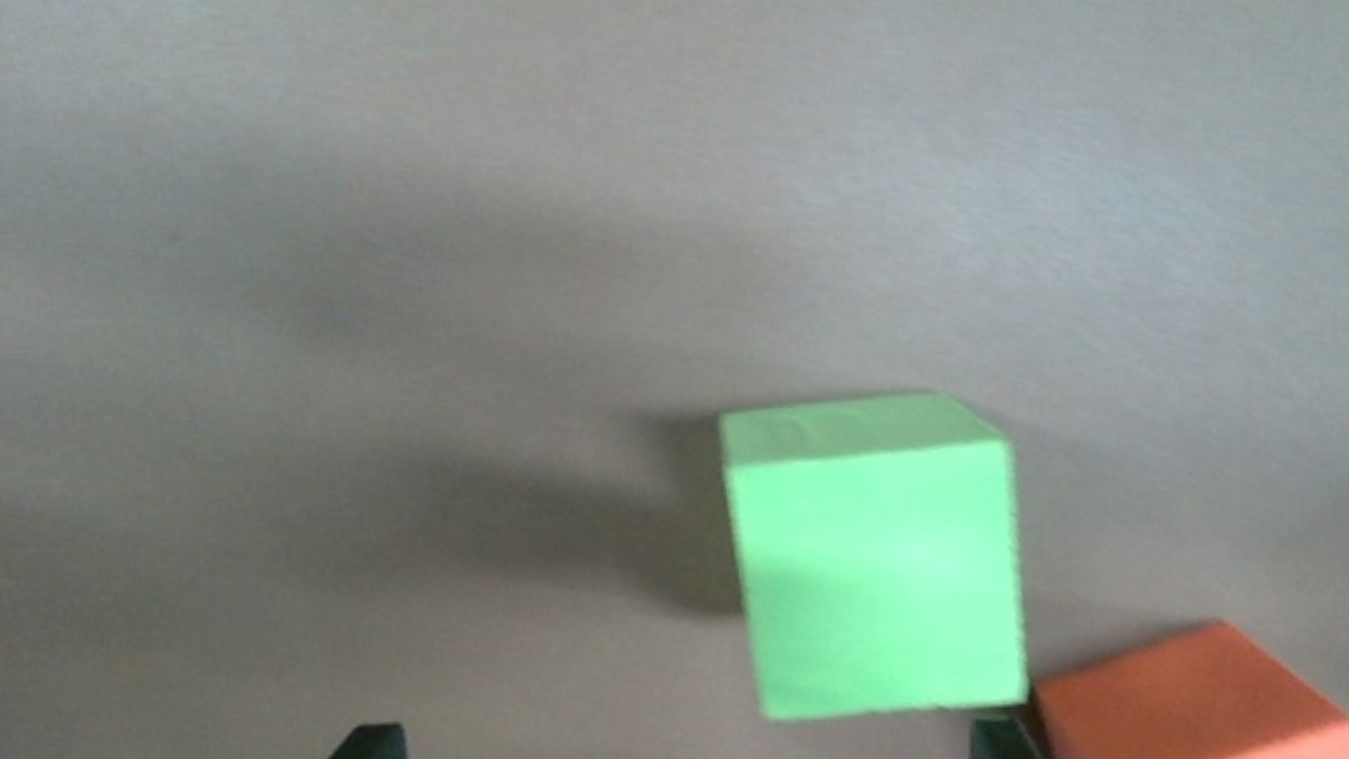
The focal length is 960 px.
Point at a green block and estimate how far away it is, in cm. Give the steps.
Pixel: (873, 505)
Endpoints: (740, 564), (1014, 545)
Apparent span = √((1014 - 740)² + (564 - 545)²) = 275 px
Actual span ≈ 5.8 cm
Distance = focal length × actual span / apparent span = 960 × 5.8 / 275 = 20.2 cm
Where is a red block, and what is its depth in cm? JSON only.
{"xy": [1189, 740], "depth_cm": 23.1}
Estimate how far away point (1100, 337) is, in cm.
25.7
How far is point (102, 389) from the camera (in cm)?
24.9
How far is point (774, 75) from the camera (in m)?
0.242
